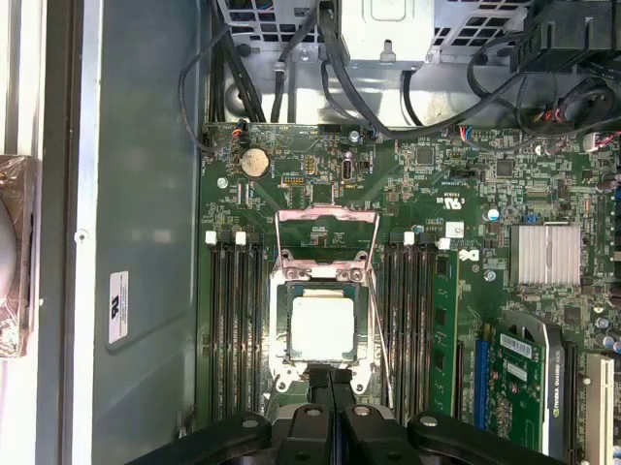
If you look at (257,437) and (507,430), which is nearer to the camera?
(257,437)

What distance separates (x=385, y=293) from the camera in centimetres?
27.5

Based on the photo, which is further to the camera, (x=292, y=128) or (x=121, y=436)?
(x=292, y=128)

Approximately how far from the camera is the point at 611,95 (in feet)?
0.859

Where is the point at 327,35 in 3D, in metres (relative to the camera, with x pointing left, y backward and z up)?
(-0.010, -0.209, 0.110)

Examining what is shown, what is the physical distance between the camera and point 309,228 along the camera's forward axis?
0.278m

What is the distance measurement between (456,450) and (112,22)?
0.179m

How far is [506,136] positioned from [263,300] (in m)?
0.213

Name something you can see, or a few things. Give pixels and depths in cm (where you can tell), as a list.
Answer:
- thin wire lever (388, 372)
- cpu cover (328, 213): 27.4 cm

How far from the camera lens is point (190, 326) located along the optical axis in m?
0.271

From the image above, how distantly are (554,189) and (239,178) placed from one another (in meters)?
0.229

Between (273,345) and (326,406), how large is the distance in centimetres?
15.6

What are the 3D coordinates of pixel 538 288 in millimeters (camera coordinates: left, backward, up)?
(-166, -276, -37)

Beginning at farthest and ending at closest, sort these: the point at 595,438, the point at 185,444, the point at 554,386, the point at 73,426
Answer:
the point at 595,438 → the point at 554,386 → the point at 73,426 → the point at 185,444

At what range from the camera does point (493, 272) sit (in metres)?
0.275

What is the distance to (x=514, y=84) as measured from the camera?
0.259 m

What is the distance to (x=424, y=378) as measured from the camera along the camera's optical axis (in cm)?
27.5

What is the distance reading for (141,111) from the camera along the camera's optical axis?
0.601 ft
